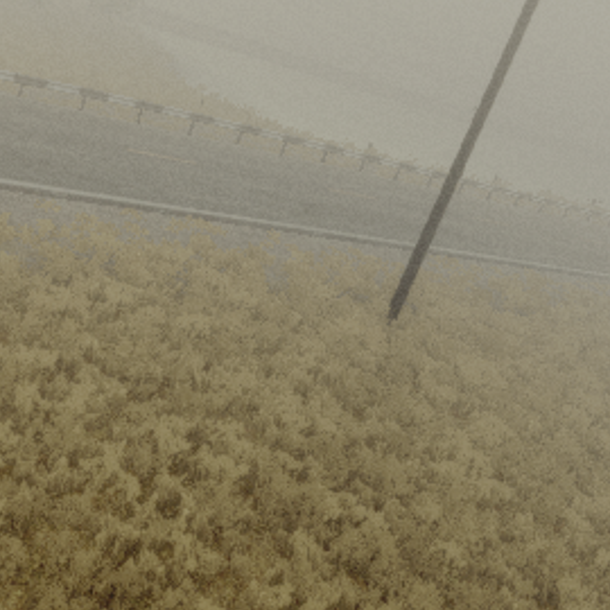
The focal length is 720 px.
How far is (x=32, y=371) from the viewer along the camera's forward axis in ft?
32.6

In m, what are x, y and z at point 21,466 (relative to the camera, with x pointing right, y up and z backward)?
(-3.32, -1.77, -8.96)

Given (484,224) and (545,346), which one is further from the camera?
(484,224)

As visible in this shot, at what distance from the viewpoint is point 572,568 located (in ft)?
38.9

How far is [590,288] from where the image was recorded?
27.0 metres

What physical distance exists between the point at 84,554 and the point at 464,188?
3120 centimetres

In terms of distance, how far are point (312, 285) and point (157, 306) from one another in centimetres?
448

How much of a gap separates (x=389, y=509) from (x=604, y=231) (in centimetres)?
3151

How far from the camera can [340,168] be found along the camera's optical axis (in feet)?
95.6

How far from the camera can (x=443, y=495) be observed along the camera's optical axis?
11.6 metres

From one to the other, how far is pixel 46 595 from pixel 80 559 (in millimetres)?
581

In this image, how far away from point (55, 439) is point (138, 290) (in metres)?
4.48

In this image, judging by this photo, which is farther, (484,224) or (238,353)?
(484,224)

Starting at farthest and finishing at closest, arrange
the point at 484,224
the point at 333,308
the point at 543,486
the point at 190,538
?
the point at 484,224, the point at 333,308, the point at 543,486, the point at 190,538

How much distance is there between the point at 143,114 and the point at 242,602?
21.1m

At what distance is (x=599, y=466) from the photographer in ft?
45.3

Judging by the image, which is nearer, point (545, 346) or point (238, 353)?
point (238, 353)

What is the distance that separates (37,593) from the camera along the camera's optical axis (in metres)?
8.05

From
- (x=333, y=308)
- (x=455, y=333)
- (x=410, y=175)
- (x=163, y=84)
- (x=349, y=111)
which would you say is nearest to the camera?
(x=333, y=308)

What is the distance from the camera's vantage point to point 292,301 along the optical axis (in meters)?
15.8

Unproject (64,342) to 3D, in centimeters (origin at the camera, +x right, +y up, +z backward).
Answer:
(-368, -46, -1132)
